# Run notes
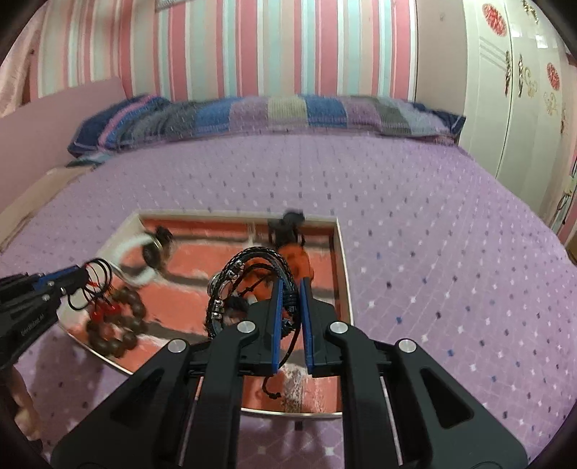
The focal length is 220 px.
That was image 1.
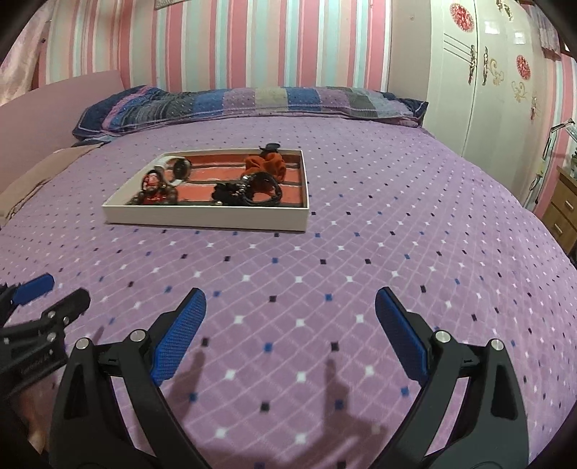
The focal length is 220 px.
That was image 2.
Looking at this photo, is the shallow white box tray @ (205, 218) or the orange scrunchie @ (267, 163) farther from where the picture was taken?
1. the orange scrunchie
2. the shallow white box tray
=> 1
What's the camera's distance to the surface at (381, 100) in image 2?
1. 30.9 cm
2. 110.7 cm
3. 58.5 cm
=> 2
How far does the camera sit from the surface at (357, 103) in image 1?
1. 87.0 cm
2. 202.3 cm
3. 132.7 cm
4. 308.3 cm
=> 1
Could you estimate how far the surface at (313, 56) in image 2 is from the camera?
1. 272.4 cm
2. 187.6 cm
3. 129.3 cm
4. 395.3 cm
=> 3
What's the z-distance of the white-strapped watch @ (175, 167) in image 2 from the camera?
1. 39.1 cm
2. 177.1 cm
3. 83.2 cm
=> 1
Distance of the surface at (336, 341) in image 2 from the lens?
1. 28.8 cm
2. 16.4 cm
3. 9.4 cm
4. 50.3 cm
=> 2
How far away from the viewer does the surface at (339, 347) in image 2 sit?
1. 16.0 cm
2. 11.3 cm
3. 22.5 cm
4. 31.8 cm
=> 1
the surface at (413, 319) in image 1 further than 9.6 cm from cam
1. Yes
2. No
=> 1
